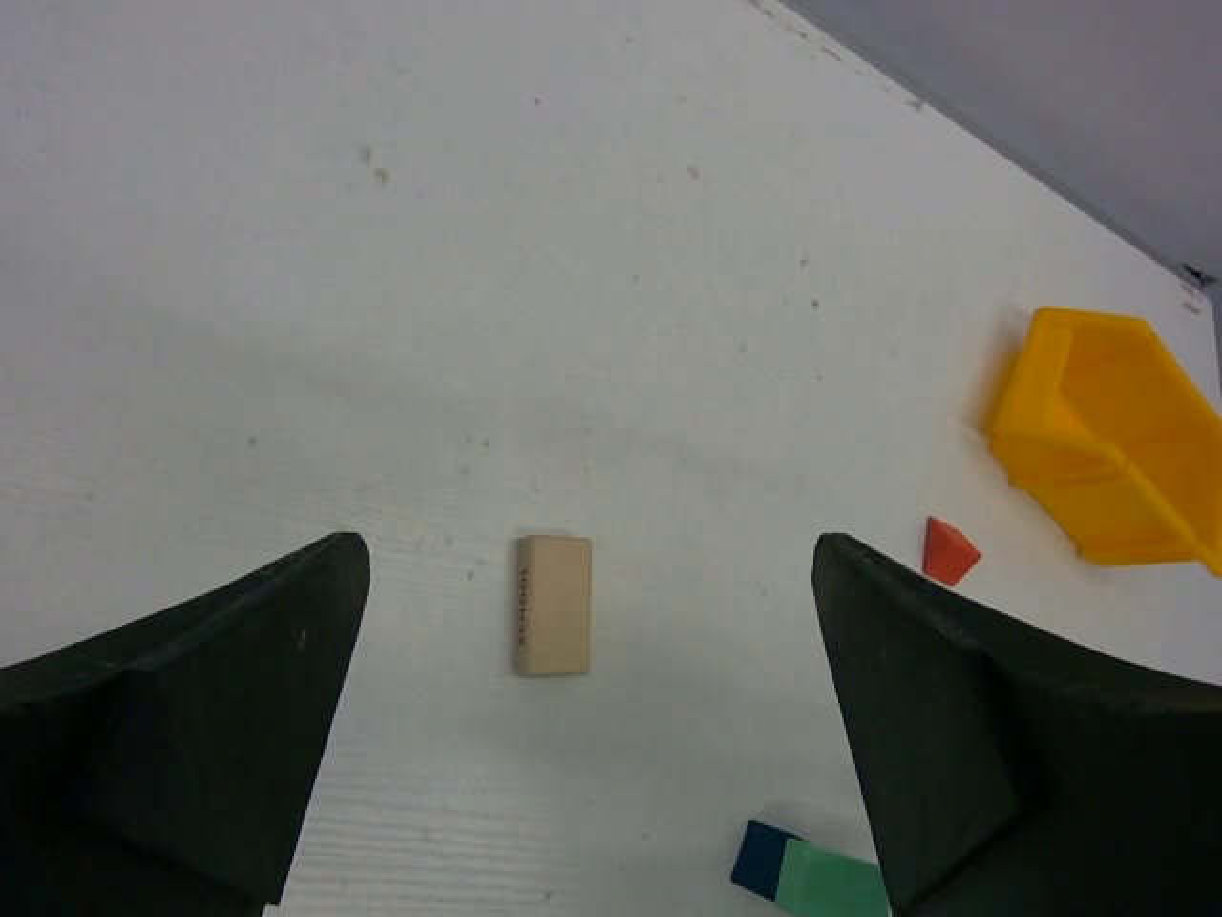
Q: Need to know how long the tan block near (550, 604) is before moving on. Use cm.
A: About 6 cm, I think.
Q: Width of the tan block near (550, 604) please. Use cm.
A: Approximately 3 cm.
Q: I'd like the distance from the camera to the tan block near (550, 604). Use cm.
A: The camera is 32 cm from the tan block near (550, 604).
